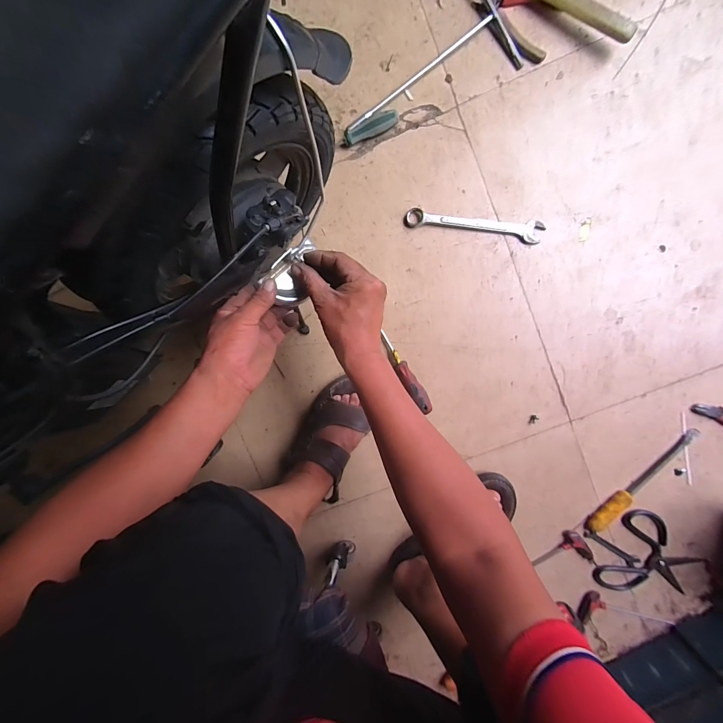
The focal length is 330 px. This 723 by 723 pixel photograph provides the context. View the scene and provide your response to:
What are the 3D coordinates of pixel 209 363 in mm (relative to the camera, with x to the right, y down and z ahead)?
(-163, 2, 352)

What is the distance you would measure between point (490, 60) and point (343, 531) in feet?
2.941

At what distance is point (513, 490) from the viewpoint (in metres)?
0.620

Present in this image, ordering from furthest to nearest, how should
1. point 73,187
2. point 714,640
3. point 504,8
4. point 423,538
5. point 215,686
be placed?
point 714,640 > point 504,8 > point 423,538 > point 215,686 > point 73,187

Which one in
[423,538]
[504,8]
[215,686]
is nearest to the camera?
[215,686]

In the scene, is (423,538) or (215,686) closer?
(215,686)

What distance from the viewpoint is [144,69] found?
0.140 metres

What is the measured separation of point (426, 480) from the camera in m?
0.337

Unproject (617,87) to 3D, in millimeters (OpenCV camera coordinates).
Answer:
(431, -459, 549)

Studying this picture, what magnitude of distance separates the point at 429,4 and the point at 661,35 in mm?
386

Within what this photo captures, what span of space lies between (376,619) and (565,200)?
899 mm

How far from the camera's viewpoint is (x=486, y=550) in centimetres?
30.8

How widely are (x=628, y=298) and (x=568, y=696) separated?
0.607m

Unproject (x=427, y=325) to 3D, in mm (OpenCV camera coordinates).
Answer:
(124, -67, 612)

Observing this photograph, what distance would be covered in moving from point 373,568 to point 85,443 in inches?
21.84

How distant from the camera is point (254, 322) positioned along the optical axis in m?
0.378

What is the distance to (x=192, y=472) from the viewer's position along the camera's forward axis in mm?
334

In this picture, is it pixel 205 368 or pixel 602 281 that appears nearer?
pixel 205 368

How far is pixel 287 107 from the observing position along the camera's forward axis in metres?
0.299

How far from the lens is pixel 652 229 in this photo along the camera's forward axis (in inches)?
22.62

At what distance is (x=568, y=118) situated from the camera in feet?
1.830

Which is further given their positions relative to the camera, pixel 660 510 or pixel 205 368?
pixel 660 510

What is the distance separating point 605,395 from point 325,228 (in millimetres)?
613
